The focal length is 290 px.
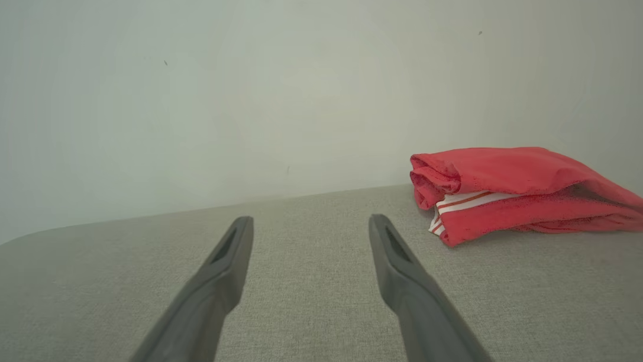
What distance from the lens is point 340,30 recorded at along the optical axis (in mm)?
542

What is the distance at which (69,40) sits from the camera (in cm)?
57.1

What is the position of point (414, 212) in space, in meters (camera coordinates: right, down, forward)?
(0.115, 0.039, 0.358)

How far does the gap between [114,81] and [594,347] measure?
0.789 meters

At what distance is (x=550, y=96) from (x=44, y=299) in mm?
833

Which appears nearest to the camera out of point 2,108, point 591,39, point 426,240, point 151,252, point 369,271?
point 369,271

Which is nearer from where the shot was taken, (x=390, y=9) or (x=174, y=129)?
(x=390, y=9)

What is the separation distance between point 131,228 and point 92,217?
36.2 centimetres

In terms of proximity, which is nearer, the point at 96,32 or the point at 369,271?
the point at 369,271

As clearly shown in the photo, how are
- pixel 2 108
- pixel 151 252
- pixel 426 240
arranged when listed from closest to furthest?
pixel 426 240, pixel 151 252, pixel 2 108

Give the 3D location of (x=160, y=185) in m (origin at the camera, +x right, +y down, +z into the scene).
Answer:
(-0.369, 0.010, 0.657)

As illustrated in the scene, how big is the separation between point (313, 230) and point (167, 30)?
0.481m

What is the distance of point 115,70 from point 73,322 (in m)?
0.510

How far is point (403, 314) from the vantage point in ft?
0.240

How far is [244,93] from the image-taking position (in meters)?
0.586

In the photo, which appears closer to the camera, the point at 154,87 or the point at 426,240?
the point at 426,240

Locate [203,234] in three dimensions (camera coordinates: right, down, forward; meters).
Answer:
(-0.160, 0.072, 0.383)

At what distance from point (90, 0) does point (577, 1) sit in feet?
2.808

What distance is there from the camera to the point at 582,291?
21.5cm

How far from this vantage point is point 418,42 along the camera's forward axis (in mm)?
541

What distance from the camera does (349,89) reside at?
0.572m

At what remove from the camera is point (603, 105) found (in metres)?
0.553

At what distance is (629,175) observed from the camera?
590mm
